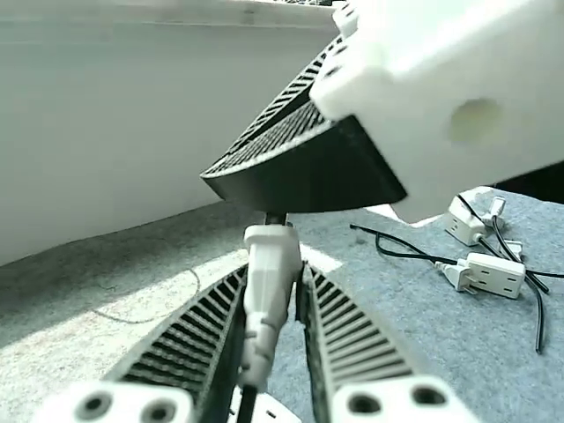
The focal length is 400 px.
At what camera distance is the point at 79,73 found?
414 mm

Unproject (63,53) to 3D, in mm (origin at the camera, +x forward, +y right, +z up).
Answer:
(401, -220, 157)

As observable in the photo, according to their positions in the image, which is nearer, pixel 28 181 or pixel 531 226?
pixel 28 181

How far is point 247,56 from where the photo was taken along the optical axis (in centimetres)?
52.9

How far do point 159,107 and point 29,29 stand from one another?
0.147 metres

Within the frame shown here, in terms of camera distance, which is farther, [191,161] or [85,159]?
[191,161]

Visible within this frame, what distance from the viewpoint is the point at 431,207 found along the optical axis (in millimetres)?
89

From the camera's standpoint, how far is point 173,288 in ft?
1.455

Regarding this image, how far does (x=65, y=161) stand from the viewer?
434 mm

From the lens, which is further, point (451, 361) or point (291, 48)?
point (291, 48)

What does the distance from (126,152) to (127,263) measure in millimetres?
137

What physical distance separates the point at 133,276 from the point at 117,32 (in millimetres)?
270

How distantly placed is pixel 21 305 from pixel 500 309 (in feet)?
1.622

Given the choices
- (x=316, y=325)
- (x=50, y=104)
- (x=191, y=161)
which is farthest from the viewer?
(x=191, y=161)

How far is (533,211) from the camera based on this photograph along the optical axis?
63.7cm

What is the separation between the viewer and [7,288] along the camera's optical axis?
0.445m

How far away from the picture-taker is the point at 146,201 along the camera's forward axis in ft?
1.675

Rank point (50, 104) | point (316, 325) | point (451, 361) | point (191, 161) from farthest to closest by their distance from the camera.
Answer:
point (191, 161), point (50, 104), point (451, 361), point (316, 325)

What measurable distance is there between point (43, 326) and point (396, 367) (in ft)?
1.317

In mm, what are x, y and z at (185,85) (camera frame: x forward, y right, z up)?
(491, -119, 153)

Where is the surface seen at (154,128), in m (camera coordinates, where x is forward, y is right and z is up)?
(0.485, -0.155, 0.100)

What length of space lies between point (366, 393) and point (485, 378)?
1.016 ft

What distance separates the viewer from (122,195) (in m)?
0.489
